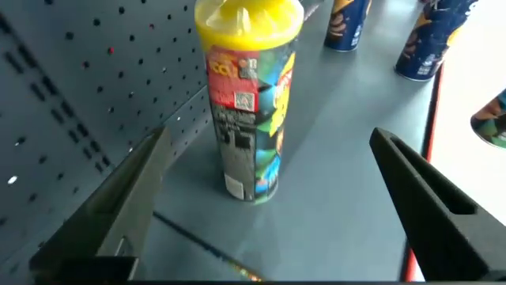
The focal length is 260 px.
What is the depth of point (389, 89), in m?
0.450
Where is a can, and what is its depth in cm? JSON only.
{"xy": [445, 13], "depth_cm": 38.3}
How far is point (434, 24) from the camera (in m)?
0.398
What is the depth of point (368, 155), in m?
0.355
